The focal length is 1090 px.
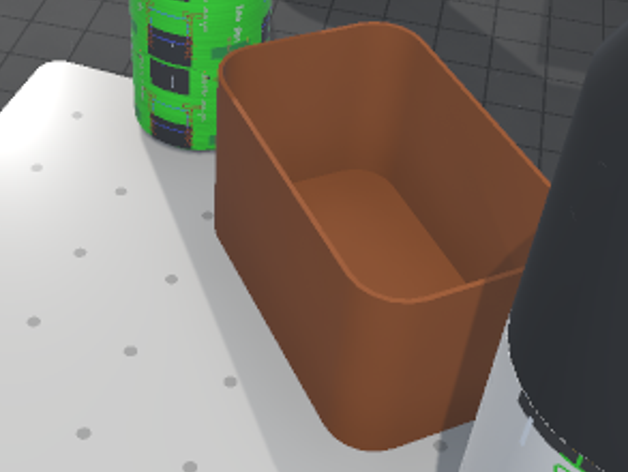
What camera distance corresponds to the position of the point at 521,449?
0.28 meters

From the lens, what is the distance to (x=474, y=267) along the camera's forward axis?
496 mm

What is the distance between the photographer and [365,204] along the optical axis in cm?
54.0

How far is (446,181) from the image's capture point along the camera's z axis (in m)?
0.50

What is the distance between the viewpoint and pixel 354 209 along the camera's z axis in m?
0.54

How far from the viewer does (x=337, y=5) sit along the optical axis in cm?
67.5
